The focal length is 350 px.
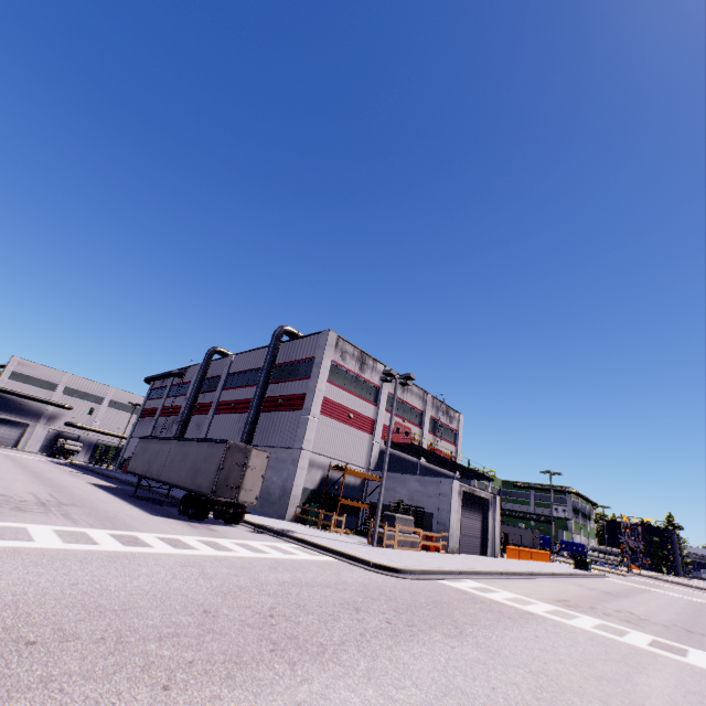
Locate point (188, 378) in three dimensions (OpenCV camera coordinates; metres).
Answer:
(-22.09, 3.47, 47.28)

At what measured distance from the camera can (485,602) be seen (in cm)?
1172

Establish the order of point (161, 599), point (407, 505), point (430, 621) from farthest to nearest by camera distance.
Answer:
1. point (407, 505)
2. point (430, 621)
3. point (161, 599)

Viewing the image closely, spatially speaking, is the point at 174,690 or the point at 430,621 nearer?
the point at 174,690

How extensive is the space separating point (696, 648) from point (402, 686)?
42.6ft

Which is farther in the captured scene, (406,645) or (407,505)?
(407,505)

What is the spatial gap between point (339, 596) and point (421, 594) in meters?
3.64

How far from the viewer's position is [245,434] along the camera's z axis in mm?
28875

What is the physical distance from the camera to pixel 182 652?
463 centimetres

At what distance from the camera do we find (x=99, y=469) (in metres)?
45.9

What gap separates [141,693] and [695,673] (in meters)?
12.1

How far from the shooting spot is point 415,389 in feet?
127

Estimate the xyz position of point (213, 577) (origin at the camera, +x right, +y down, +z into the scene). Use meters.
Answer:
(-3.30, 5.30, 8.34)

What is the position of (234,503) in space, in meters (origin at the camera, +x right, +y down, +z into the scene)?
(-6.27, 7.96, 18.66)

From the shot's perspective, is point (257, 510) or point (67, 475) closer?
point (257, 510)

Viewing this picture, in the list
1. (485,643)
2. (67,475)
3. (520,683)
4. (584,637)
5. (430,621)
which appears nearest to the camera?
(520,683)

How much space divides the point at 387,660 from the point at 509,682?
2038mm

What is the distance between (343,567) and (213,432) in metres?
27.4

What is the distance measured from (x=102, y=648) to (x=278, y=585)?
5.09m

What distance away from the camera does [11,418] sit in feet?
204

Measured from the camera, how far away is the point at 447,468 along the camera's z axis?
4116 centimetres

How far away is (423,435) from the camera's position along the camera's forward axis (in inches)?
1507

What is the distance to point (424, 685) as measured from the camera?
5.06 meters
